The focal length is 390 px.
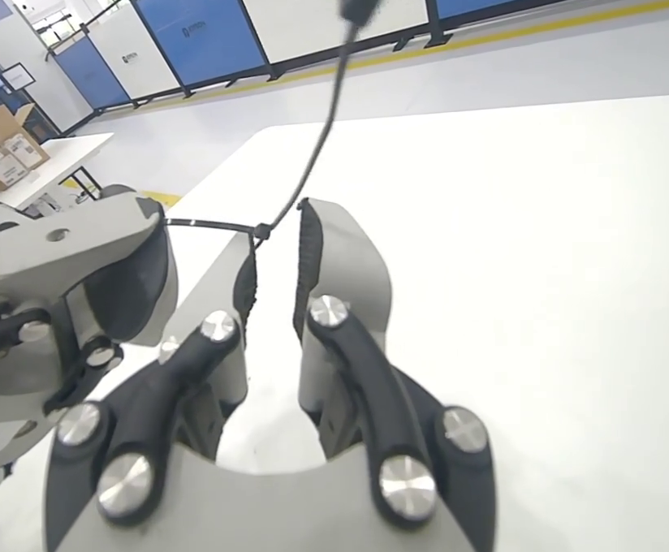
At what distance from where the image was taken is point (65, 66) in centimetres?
349.5

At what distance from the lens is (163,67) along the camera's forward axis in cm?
301.0

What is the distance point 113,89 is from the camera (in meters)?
3.472

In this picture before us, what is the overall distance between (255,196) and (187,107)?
9.774 ft

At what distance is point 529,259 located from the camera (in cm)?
28.4

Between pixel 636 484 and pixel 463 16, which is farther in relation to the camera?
pixel 463 16

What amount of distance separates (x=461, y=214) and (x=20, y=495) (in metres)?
0.435

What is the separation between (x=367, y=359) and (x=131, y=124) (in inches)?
154.19

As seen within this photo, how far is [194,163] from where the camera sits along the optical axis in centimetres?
208.4

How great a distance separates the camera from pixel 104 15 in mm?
2806

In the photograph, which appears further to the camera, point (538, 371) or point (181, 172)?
point (181, 172)

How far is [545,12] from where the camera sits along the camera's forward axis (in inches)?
73.15

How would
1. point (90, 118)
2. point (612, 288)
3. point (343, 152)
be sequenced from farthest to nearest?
point (90, 118), point (343, 152), point (612, 288)

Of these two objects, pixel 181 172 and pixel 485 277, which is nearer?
pixel 485 277

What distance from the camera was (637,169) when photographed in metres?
0.301

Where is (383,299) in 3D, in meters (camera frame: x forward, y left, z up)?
(0.107, -0.013, -0.006)

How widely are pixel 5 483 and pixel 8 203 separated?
4.031 feet

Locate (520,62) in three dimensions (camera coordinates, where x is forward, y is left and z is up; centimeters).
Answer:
(166.0, -80.9, 94.7)

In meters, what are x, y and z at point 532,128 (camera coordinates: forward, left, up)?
(0.368, -0.185, 0.143)

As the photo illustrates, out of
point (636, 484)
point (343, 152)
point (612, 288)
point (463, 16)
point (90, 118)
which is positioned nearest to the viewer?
point (636, 484)

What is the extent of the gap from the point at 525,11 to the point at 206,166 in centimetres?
187.2

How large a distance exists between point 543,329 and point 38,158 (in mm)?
1697

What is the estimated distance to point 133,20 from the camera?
8.949 ft
